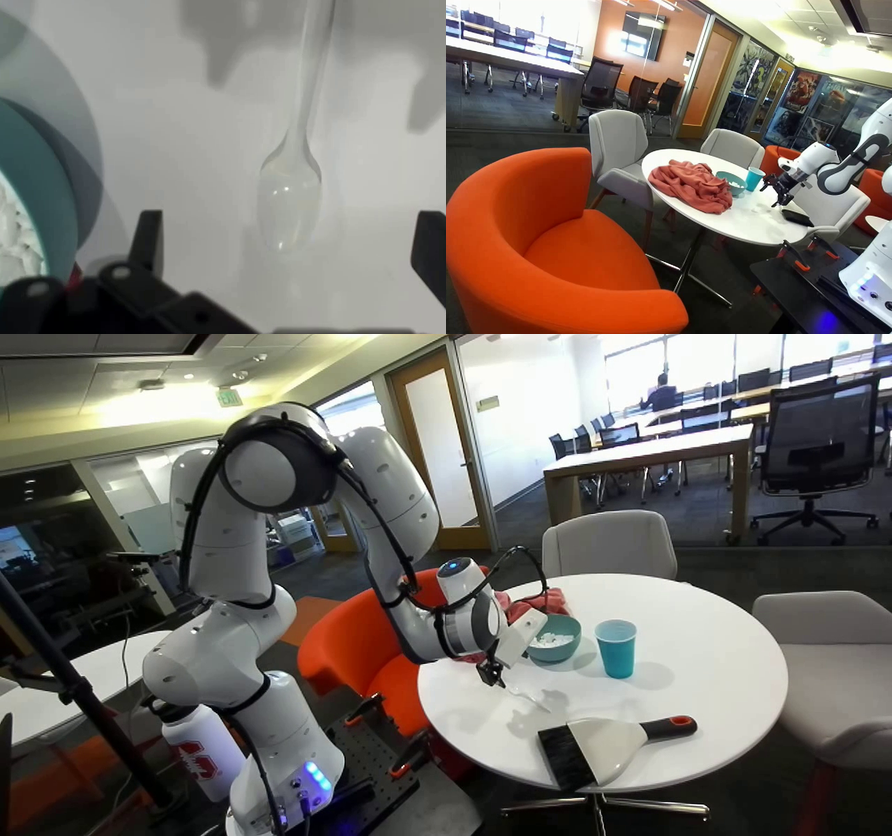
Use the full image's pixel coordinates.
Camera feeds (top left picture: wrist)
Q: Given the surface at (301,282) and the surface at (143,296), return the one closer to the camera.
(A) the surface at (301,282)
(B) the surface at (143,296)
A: (B) the surface at (143,296)
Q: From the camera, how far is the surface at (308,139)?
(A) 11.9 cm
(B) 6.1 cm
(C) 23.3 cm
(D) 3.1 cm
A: (C) 23.3 cm
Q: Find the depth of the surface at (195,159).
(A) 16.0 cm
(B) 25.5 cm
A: (B) 25.5 cm
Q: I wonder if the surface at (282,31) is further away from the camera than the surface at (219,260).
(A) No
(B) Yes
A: (A) No
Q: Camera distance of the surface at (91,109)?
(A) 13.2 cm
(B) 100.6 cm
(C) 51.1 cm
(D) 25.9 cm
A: (D) 25.9 cm
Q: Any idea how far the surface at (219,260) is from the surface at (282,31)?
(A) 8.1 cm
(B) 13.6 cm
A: (B) 13.6 cm
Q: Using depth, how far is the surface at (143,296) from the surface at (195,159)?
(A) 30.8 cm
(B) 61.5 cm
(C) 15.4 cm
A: (C) 15.4 cm
